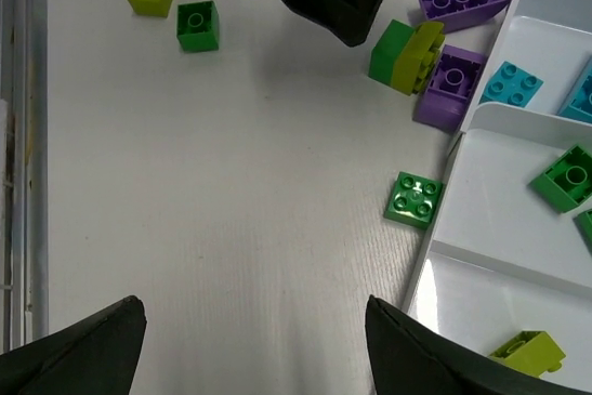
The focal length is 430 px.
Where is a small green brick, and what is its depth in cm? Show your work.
Position in the image: (412, 206)
Opposite edges: (406, 223), (420, 177)
Size in the image = √((420 − 406)² + (223 − 177)²) = 48 px
Real size ≈ 3.4 cm
Distance from the camera = focal length × real size ÷ size in the image = 430 × 3.4 ÷ 48 = 30.5 cm
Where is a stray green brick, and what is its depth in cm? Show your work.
Position in the image: (576, 175)
Opposite edges: (556, 162), (588, 199)
Size in the image = √((588 − 556)² + (199 − 162)²) = 49 px
Real size ≈ 3.3 cm
Distance from the camera = focal length × real size ÷ size in the image = 430 × 3.3 ÷ 49 = 29.0 cm
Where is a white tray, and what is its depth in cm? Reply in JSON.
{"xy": [505, 265], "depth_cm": 28.8}
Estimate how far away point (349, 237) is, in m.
0.32
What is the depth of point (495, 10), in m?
0.32
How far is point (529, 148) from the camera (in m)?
0.31
